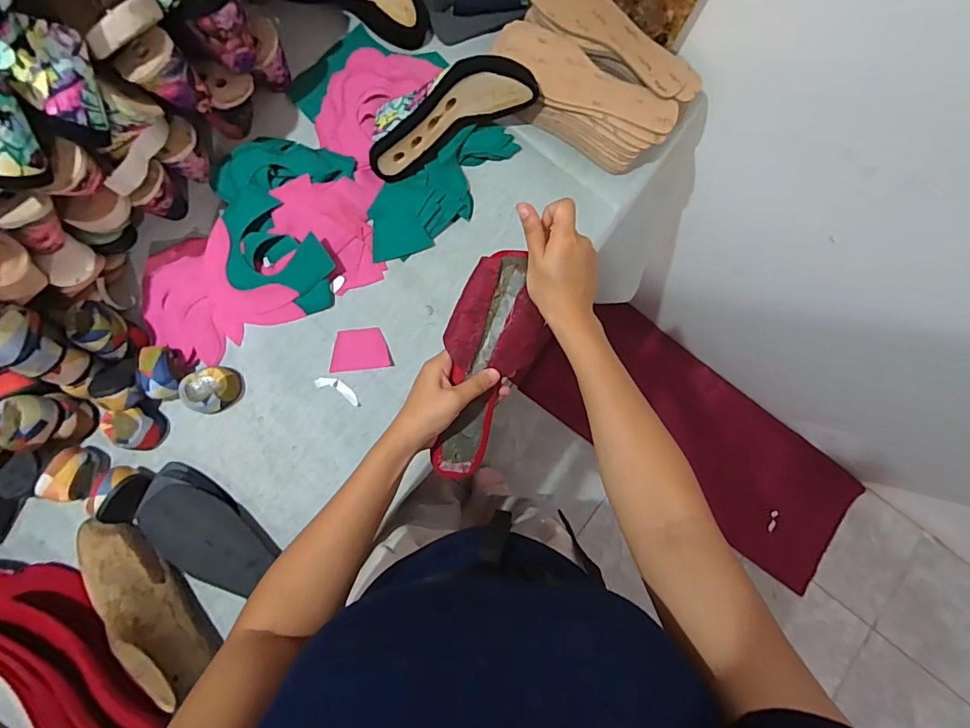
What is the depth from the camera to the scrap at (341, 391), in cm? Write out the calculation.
Edges: (314, 382), (360, 405)
Physical size across the line of sight ≈ 6.5 cm
Apparent size = sqrt((360 - 314)^2 + (405 - 382)^2) = 51 px
Focal length ≈ 480 px
Distance = focal length * physical size / apparent size = 480 * 6.5 / 51 = 61.2 cm
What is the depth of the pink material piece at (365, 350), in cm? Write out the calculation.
Edges: (328, 369), (393, 363)
Physical size across the line of sight ≈ 8.4 cm
Apparent size = sqrt((393 - 328)^2 + (369 - 363)^2) = 65 px
Distance = focal length * physical size / apparent size = 480 * 8.4 / 65 = 62.0 cm
